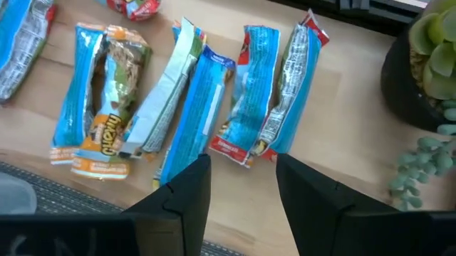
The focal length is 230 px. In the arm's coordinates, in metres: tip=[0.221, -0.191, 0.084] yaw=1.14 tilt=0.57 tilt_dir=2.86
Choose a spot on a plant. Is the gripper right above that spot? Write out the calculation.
Plant: at (431, 161)
Where the gripper would land: (248, 170)
Gap right in the picture ≈ 0.128 m
Gap up in the picture ≈ 0.006 m
Picture right, in the arm's axes = (cos(yaw), sin(yaw)) = (cos(1.14), sin(1.14)) = (0.418, 0.909)
Picture up, in the arm's axes = (-sin(yaw), cos(yaw)) = (-0.909, 0.418)
Move = gap right × picture right + gap up × picture up = 0.128 × (0.418, 0.909) + 0.006 × (-0.909, 0.418) = (0.048, 0.119) m
Goal = tip + move = (0.221, -0.191) + (0.048, 0.119) = (0.269, -0.072) m
Distance to move = √(0.048² + 0.119²) = 0.128 m
Lined up (within 0.02 m)? 0.128 ≥ 0.02, so no
